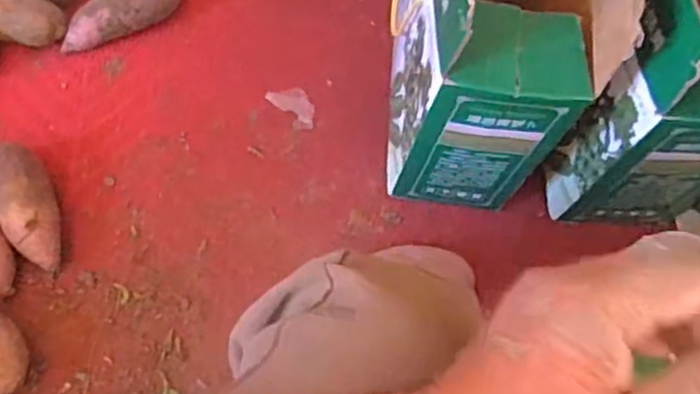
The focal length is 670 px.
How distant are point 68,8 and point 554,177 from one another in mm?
649

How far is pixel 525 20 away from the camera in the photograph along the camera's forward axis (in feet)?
2.027

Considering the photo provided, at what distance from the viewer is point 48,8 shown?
2.652 ft

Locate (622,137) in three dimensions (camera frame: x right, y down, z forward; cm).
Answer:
(25.2, -5.9, 67.4)

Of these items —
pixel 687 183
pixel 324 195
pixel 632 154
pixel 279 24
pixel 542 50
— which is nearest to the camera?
pixel 542 50

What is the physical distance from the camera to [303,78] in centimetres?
87.9

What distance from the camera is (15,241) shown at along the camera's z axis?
2.327 ft

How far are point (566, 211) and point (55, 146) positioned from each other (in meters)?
0.617

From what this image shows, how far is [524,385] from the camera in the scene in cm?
23.8

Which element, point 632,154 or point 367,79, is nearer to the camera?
point 632,154

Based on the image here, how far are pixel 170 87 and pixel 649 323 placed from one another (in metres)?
0.715

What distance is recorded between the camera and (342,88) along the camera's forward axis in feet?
2.867

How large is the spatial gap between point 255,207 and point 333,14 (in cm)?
30.1

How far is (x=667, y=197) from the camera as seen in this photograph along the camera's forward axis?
0.782 meters

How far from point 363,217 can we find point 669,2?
0.395 m

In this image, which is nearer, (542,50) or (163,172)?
(542,50)

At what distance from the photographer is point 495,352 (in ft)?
0.828

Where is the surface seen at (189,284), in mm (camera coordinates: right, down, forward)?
(-187, 100, 770)

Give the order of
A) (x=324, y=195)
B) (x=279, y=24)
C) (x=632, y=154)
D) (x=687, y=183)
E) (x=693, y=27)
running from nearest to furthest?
1. (x=693, y=27)
2. (x=632, y=154)
3. (x=687, y=183)
4. (x=324, y=195)
5. (x=279, y=24)

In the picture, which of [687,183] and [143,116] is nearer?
[687,183]

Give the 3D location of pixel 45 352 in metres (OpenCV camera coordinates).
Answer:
(-0.332, 0.169, 0.710)

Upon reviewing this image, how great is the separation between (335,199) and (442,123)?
0.206m

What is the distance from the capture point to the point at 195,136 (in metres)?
0.836
